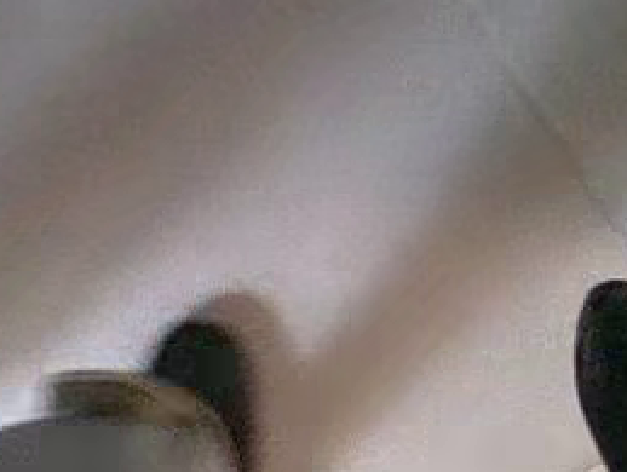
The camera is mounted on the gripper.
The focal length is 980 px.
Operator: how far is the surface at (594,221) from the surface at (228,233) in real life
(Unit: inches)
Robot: 9.2in
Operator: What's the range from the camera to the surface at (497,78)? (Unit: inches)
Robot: 25.2in
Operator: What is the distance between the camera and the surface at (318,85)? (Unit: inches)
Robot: 25.1in
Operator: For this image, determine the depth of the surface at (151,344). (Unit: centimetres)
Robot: 62.7cm
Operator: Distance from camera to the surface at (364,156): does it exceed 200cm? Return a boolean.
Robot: false
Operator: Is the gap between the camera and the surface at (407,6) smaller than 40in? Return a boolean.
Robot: true
